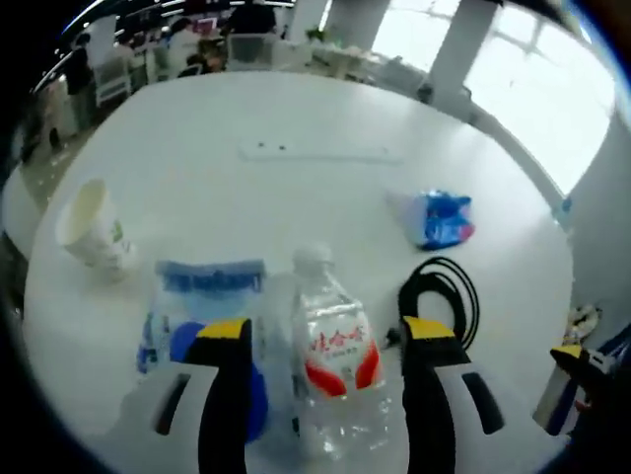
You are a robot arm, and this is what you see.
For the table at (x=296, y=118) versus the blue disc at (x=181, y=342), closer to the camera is the blue disc.
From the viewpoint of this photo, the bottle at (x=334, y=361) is 101 millimeters away.
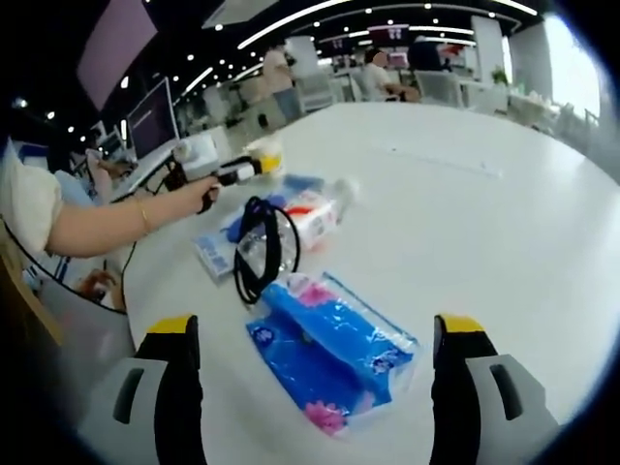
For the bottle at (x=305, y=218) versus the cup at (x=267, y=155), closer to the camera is the bottle.
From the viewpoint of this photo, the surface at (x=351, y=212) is 277 millimeters away.
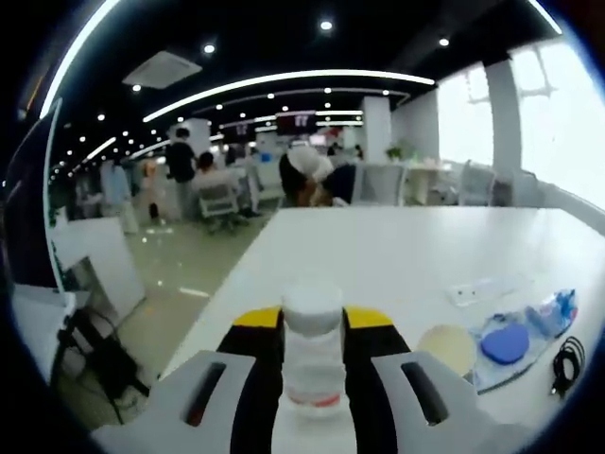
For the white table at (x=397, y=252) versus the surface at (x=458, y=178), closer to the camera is the white table at (x=397, y=252).
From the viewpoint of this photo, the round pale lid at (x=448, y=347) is 132 millimeters away.
